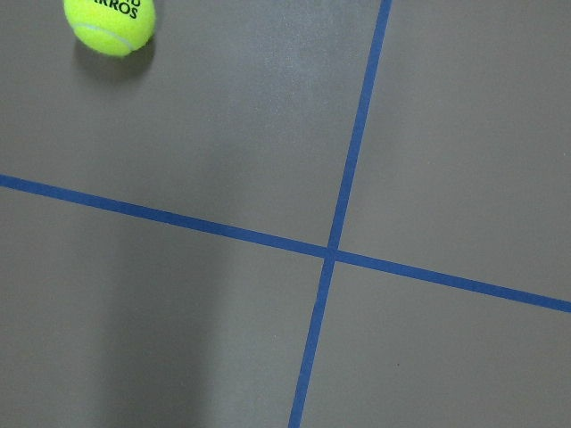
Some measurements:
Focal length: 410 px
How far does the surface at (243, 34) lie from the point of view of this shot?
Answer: 14.8 in
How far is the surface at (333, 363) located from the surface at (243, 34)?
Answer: 12.2 in
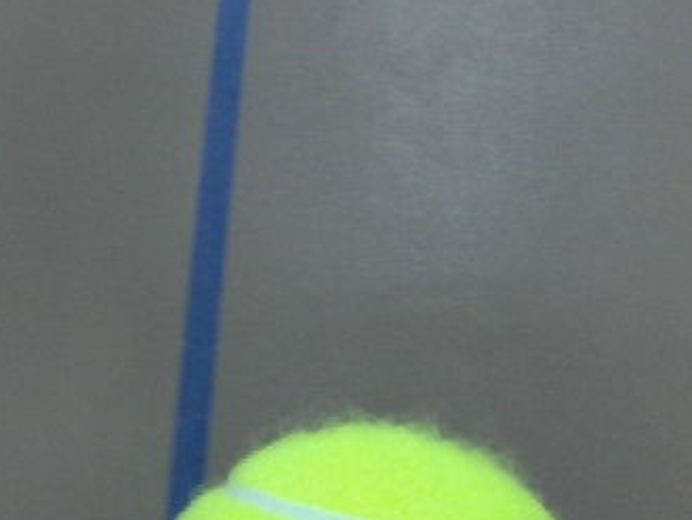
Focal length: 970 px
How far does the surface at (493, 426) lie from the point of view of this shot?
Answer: 10.8 in
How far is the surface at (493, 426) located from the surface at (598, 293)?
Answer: 1.9 in
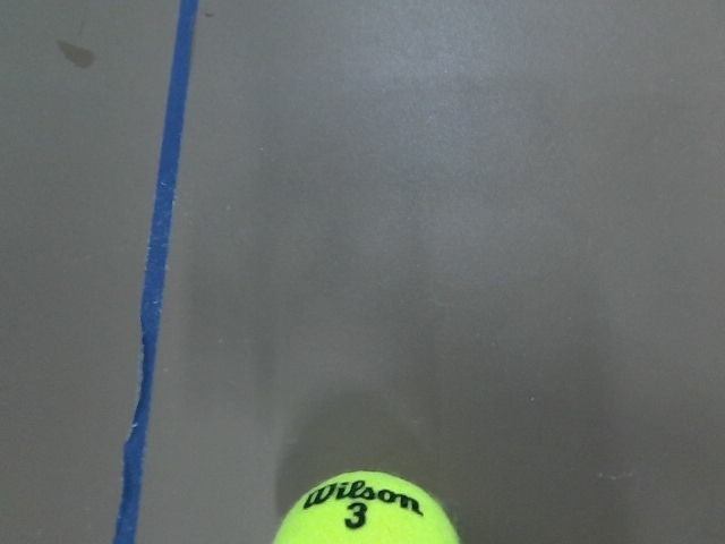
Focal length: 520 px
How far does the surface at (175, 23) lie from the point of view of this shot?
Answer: 11.1 in
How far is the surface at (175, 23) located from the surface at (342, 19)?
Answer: 3.6 in
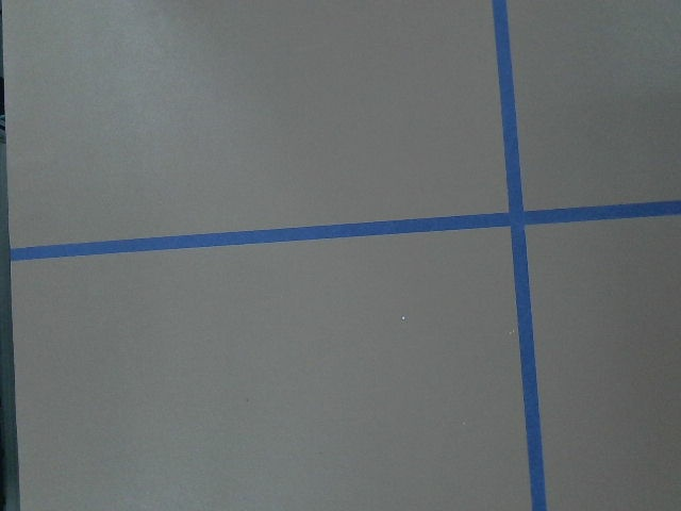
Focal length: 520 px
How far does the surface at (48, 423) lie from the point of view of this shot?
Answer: 14.3 in
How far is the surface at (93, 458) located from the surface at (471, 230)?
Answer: 12.1 in
